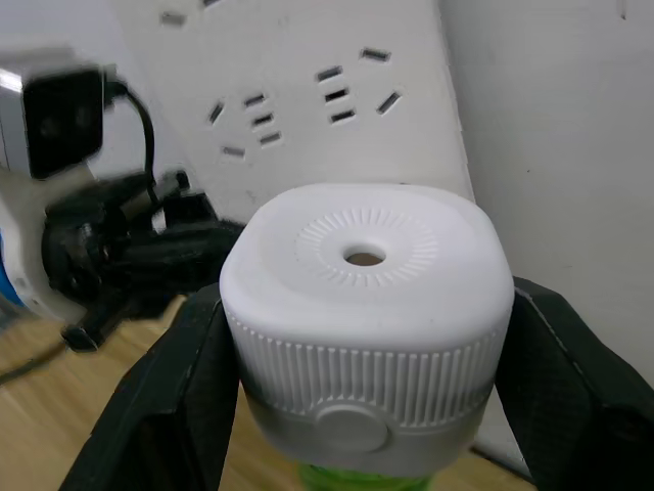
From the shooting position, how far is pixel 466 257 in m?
0.079

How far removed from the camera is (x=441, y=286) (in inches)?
2.83

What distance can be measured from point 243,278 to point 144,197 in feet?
0.408

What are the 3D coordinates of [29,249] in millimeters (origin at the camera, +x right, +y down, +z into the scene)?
(-114, 2, 150)

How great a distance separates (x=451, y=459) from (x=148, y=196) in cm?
16.0

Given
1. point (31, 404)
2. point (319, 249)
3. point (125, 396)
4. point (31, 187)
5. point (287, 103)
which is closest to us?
point (125, 396)

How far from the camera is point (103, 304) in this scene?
0.513 ft

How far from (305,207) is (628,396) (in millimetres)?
72

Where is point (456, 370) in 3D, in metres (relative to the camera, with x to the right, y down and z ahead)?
(0.021, 0.021, 0.066)

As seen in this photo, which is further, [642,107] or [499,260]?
[642,107]

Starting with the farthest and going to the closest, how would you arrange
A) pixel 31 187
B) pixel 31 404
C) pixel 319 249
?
pixel 31 404, pixel 31 187, pixel 319 249

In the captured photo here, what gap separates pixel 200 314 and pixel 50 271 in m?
0.116

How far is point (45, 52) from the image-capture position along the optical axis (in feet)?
0.462

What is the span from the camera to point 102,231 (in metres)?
0.153

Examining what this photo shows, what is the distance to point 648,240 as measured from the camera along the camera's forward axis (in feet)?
0.525

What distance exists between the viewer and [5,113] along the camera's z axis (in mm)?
127

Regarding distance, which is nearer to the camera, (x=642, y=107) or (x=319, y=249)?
(x=319, y=249)

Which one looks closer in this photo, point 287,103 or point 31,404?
point 287,103

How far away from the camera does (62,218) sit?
0.508 ft

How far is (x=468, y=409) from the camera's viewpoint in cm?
7.3

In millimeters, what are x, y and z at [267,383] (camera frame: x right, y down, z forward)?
(-11, 26, 74)

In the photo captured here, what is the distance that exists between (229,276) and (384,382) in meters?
0.034
